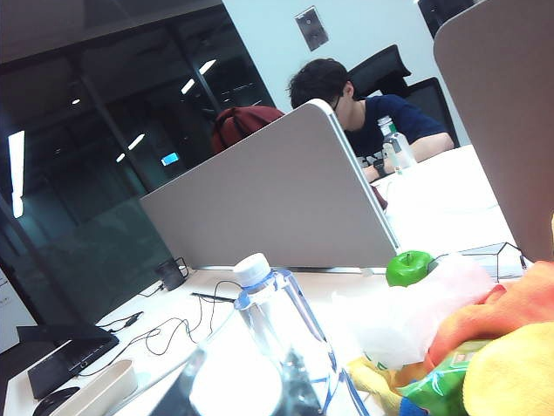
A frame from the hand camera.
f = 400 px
what is distance of pixel (434, 288) to the camera
1. 225 mm
2. 408 mm
3. 68 mm
4. 124 mm
Answer: 2
Which sits in front relative to the camera, pixel (98, 196) or pixel (407, 226)?
1. pixel (407, 226)
2. pixel (98, 196)
Answer: 1
Depth-wise, pixel (345, 250) or pixel (106, 144): which comes first?
1. pixel (345, 250)
2. pixel (106, 144)
Answer: 1
Pixel (166, 334) vs pixel (450, 299): how much deeper into the scene is the first?
1. 637 mm
2. 1394 mm
Answer: 1
